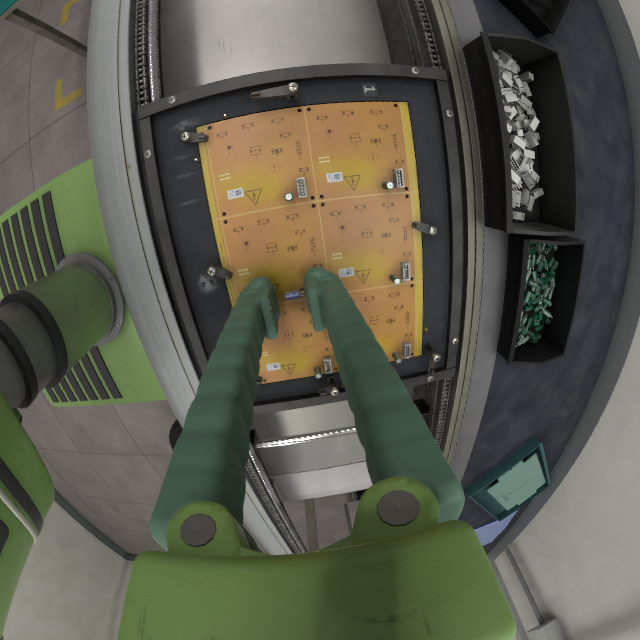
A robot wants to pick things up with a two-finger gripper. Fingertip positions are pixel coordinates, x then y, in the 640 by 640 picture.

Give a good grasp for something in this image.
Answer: [[275, 80], [277, 115]]

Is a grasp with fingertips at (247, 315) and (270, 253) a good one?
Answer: No

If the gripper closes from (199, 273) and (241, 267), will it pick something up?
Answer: Yes

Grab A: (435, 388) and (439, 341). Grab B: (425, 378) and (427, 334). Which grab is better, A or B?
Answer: B

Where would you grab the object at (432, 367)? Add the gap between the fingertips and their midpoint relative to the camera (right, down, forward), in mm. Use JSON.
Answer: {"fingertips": [[412, 355], [444, 354]], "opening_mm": 37, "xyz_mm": [107, 34, 272]}

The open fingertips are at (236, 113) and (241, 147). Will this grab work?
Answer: No

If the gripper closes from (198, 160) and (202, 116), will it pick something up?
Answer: Yes

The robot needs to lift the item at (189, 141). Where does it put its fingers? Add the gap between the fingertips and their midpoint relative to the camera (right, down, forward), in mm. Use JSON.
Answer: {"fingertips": [[169, 126], [223, 153]], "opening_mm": 54, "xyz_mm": [-95, -138, 179]}

